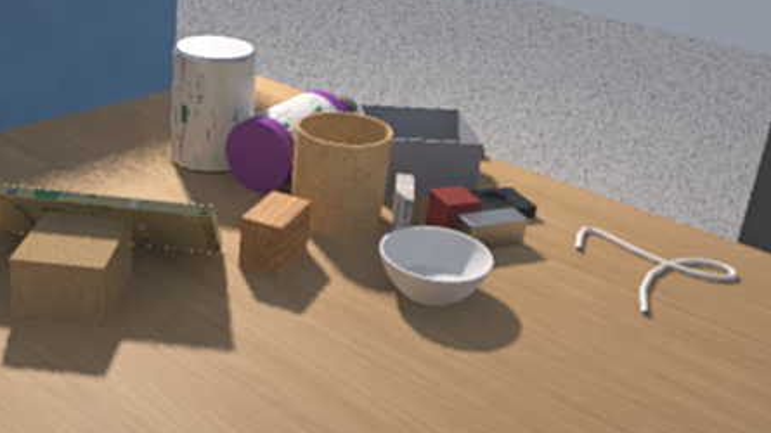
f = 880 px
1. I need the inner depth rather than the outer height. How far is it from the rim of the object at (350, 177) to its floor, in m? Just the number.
0.075
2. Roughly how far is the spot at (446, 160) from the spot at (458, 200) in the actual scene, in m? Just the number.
0.075
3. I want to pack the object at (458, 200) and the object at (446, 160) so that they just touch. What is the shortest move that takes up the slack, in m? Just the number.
0.046
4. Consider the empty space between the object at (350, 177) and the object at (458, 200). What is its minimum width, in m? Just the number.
0.038
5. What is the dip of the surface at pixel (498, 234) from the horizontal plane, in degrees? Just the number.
90
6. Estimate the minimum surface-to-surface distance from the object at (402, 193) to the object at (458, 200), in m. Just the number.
0.014
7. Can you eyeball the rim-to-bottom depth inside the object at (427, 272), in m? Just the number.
0.025
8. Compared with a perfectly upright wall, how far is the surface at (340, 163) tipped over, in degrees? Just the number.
0
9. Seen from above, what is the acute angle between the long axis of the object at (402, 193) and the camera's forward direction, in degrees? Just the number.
1
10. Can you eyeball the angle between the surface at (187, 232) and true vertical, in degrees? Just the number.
44
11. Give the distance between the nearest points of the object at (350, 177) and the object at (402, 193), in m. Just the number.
0.010
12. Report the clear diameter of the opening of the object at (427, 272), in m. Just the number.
0.077
